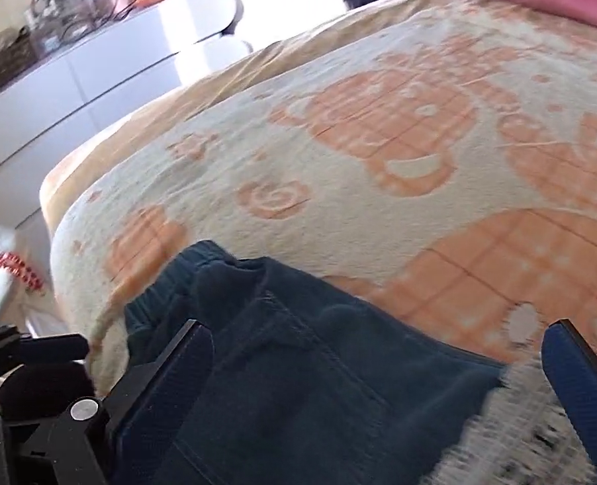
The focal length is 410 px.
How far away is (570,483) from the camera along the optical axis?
0.418 feet

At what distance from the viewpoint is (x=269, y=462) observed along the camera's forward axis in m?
0.195

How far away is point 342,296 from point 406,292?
0.161 ft

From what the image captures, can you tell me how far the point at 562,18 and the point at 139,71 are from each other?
1.192 meters

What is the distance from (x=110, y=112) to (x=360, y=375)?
123.8 centimetres

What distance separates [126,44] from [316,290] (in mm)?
1217

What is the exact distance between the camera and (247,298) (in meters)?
0.235

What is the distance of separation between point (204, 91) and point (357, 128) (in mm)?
332

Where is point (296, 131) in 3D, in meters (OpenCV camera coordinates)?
(-0.004, -0.124, 0.446)

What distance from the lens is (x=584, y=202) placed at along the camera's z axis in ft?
0.880

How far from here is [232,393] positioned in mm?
212

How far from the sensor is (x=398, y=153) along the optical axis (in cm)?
37.1

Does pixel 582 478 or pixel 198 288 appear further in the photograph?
pixel 198 288

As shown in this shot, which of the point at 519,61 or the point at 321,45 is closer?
the point at 519,61

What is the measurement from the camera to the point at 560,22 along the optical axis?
54.8 cm

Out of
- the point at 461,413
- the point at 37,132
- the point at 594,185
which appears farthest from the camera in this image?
the point at 37,132

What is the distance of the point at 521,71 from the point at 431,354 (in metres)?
0.422

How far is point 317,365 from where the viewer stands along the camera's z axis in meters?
0.222

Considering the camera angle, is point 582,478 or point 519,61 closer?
point 582,478

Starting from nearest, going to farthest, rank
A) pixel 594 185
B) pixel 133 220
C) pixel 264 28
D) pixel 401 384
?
1. pixel 401 384
2. pixel 594 185
3. pixel 133 220
4. pixel 264 28

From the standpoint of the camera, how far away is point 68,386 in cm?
27.1

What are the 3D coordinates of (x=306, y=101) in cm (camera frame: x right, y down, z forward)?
(0.6, -17.6, 49.0)

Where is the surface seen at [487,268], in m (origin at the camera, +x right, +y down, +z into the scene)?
(0.129, 0.019, 0.258)
